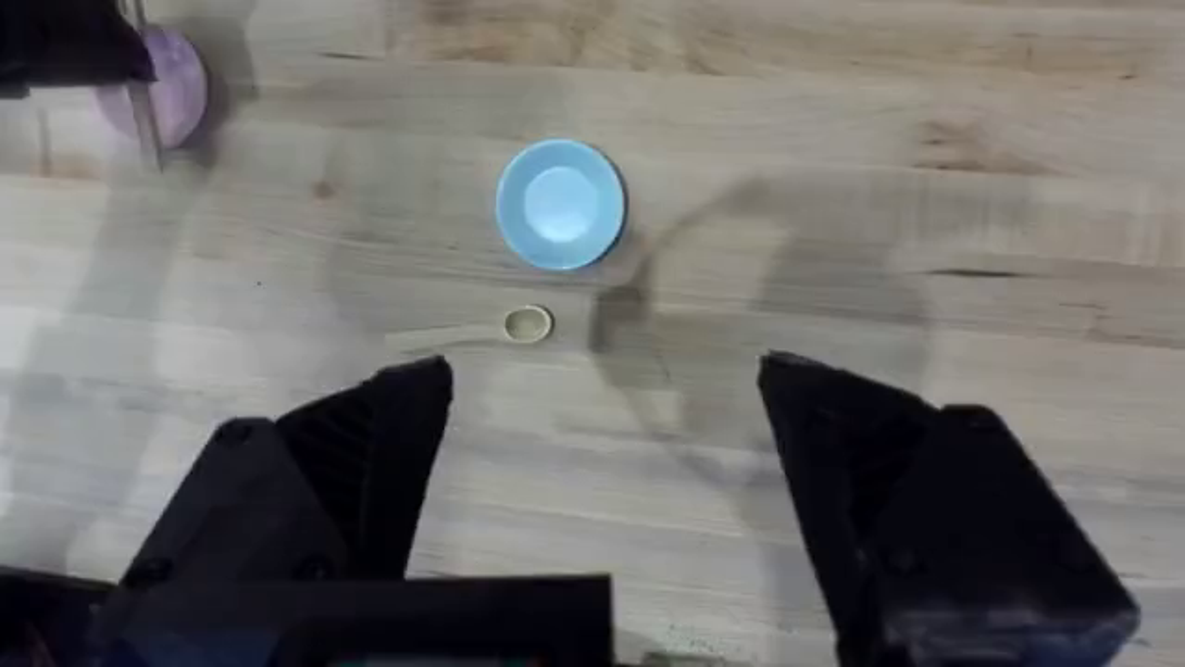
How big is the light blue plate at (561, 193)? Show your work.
True size ~ 7.8 cm
Opposite edges: (561, 139), (561, 269)
Size in pixels = 269 - 139 = 130 px
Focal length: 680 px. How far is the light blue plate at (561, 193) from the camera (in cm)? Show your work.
Depth = focal length * true size / size in pixels = 680 * 7.8 / 130 = 40.8 cm
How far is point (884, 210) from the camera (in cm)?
39.7
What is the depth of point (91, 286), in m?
0.47
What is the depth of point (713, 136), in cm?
40.4
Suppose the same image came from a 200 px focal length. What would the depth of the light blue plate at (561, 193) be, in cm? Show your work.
Depth = focal length * true size / size in pixels = 200 * 7.8 / 130 = 12.0 cm
